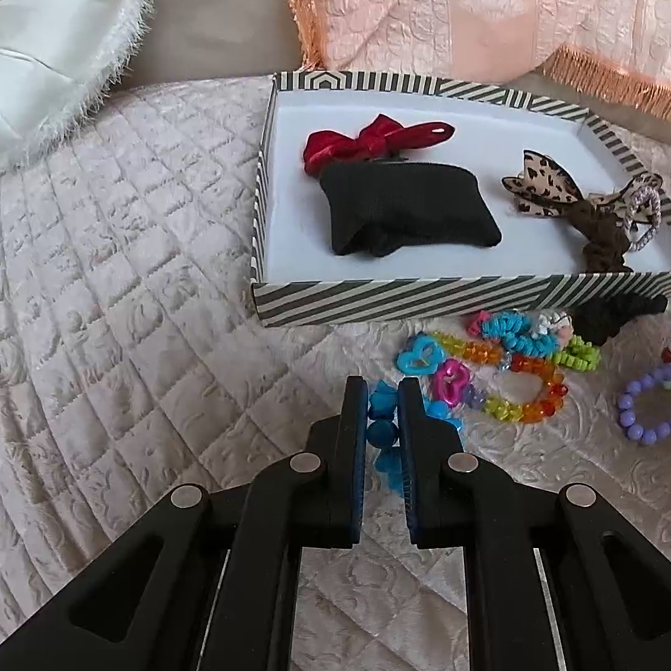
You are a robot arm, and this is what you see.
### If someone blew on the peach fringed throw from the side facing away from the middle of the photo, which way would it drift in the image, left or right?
left

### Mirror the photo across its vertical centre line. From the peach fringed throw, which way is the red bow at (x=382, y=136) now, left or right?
right

